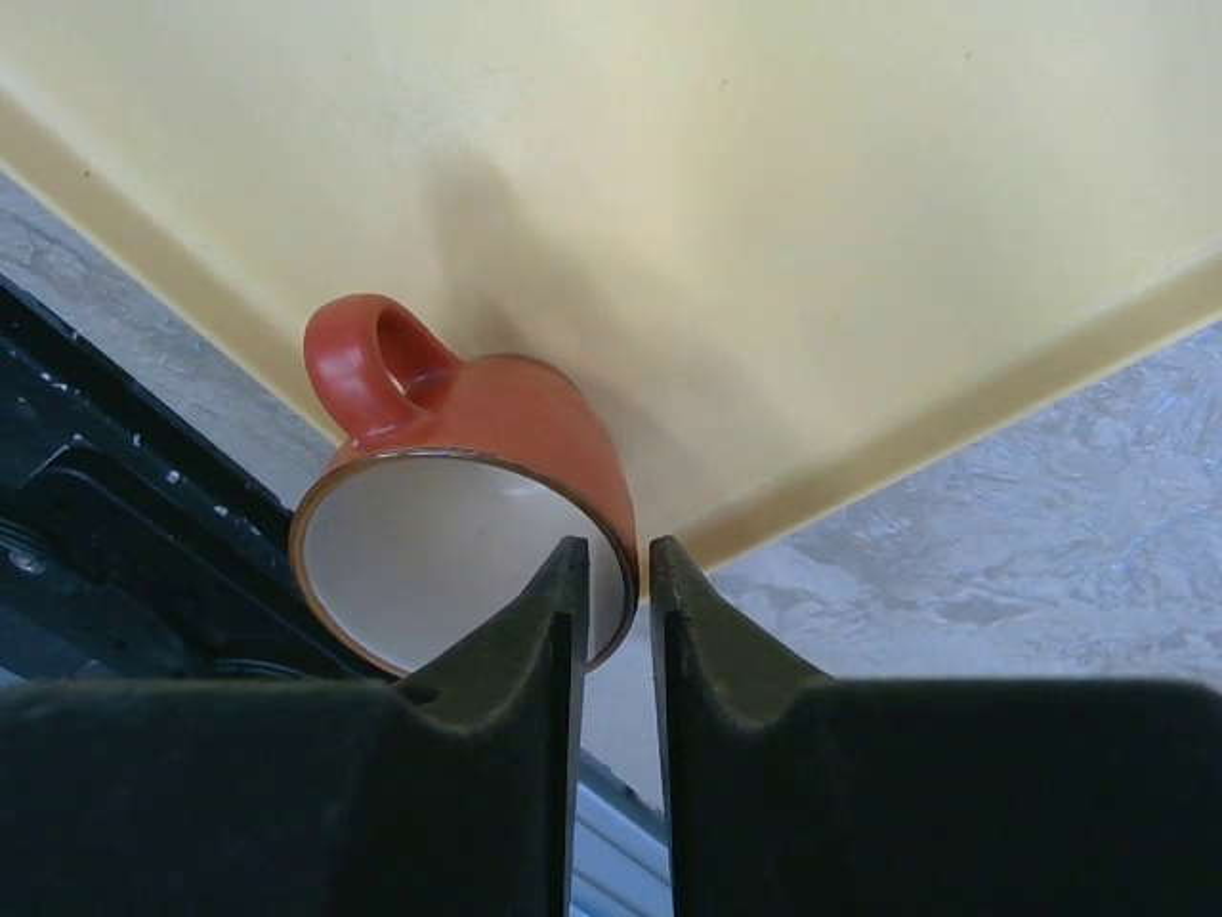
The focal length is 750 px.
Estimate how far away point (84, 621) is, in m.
0.234
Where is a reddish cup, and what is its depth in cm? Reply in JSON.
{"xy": [501, 423], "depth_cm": 13.2}
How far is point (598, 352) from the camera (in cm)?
17.0
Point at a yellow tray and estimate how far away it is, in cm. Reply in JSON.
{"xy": [802, 211], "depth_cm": 14.7}
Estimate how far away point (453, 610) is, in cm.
15.3
